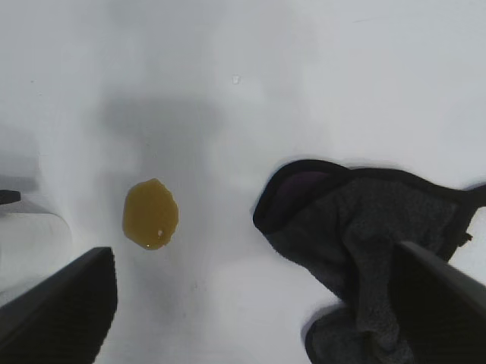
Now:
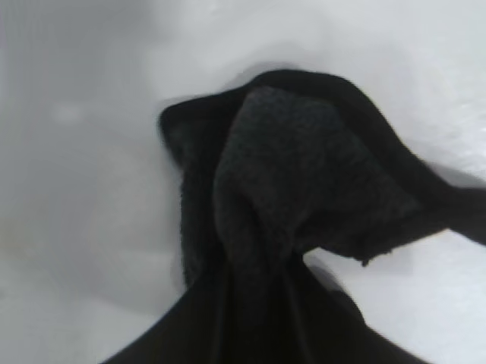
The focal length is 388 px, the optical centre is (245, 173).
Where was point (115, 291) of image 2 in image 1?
[183, 224]
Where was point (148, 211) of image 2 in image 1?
[200, 180]
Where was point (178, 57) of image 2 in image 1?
[217, 104]
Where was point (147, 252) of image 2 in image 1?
[199, 202]
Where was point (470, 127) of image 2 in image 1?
[357, 126]
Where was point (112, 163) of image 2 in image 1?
[184, 157]
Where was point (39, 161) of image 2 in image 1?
[150, 158]
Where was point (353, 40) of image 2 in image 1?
[297, 91]
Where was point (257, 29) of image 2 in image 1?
[253, 89]
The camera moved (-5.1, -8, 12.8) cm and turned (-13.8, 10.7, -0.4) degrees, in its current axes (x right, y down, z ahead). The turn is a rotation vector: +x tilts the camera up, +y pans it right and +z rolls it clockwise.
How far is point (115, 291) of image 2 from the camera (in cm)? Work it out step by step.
Match in image 1: (183, 224)
Lens distortion: small
Without the rotation = (183, 224) rotated by (13.8, -10.7, 0.4) degrees = (105, 129)
Parallax in y = 129 - 291 = -162 px
Pixels from centre = 129 - 173 = -44 px
Depth = (focal length * move down - pixels from centre * move ahead) / parallax = (388 * (-8) - (-44) * 12.8) / (-162) = (-3104 - (-563.2)) / (-162) = -2540.8 / (-162) = 15.7 cm
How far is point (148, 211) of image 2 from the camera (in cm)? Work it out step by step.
Match in image 1: (200, 180)
Lens distortion: small
Without the rotation = (200, 180) rotated by (13.8, -10.7, 0.4) degrees = (122, 83)
Parallax in y = 83 - 211 = -128 px
Pixels from centre = 83 - 173 = -90 px
Depth = (focal length * move down - pixels from centre * move ahead) / parallax = (388 * (-8) - (-90) * 12.8) / (-128) = (-3104 - (-1152)) / (-128) = -1952 / (-128) = 15.2 cm
